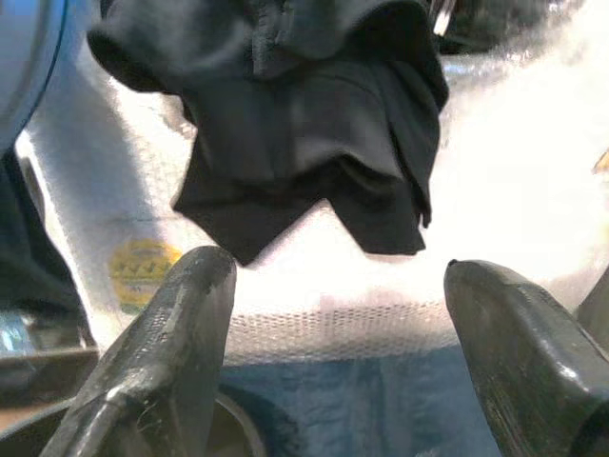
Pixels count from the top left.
Determine the distance from the hanging garment at pixel (296,125) to the point at (350,434). I need it in cm. 35.4
Can you tell how far the hanging garment at pixel (296,125) is from the camera in cm? 25.8
Estimate the distance from the camera to the point at (123,129). I need it in cm. 28.2
Give me the range from the camera to the point at (350,434). I need it in cm. 43.2
Compute the norm of the vector from the point at (51,108) to the point at (68,118). I need it in cm. 1.2
Please give distance of the point at (142,103) from the point at (595,29). I need it in cm. 35.3
Tell me the distance from the camera to the point at (68,118). I need it in cm. 27.7
